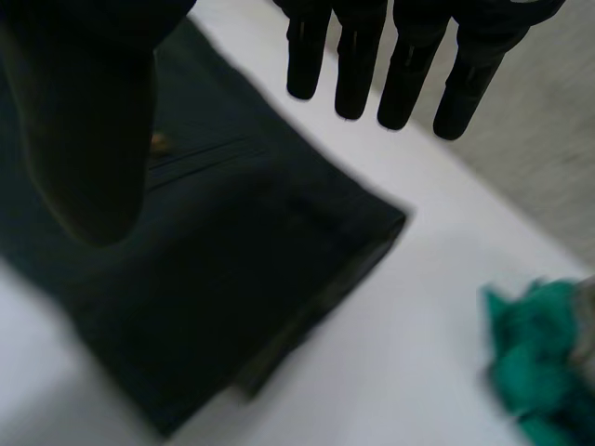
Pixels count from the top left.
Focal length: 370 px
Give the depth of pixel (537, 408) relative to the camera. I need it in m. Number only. 0.233
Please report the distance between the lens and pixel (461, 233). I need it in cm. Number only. 42.2
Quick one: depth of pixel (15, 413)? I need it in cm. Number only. 13.1
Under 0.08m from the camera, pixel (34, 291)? No
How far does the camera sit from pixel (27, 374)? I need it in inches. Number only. 5.5
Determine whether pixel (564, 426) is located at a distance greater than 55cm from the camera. No
